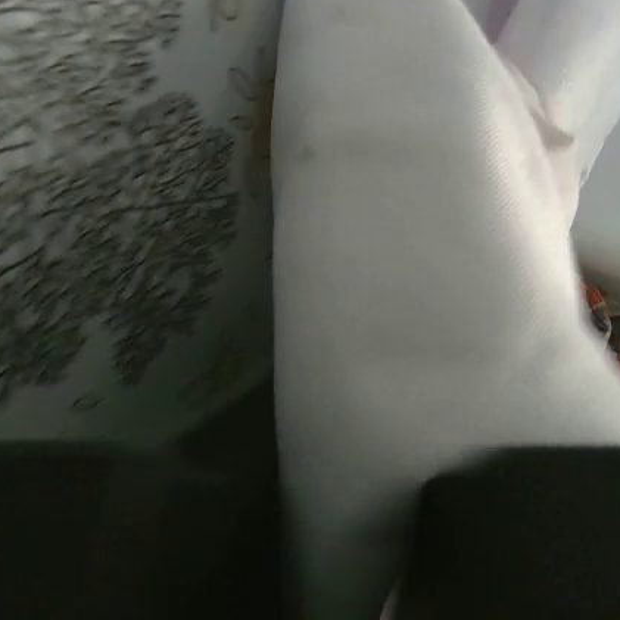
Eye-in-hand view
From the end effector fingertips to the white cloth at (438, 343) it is 8 centimeters.
